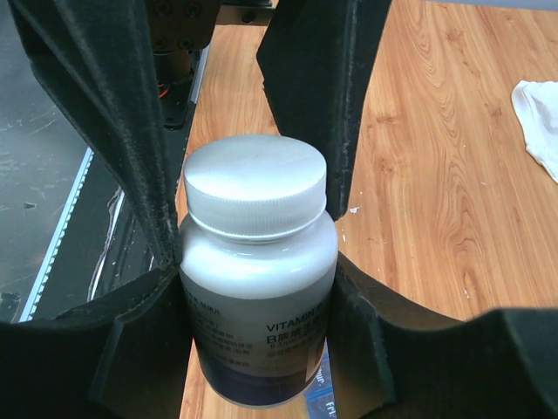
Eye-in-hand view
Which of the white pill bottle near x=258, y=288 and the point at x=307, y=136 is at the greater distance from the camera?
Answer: That would be the point at x=307, y=136.
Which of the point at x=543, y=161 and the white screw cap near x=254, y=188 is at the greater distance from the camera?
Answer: That would be the point at x=543, y=161.
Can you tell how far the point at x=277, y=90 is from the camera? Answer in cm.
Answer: Depth: 13.0 cm.
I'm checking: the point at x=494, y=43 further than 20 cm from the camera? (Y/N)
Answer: Y
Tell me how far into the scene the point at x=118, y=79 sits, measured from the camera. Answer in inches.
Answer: The point at x=118, y=79 sits about 2.7 in away.
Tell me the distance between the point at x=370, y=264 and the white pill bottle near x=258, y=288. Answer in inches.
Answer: Roughly 13.2 in.
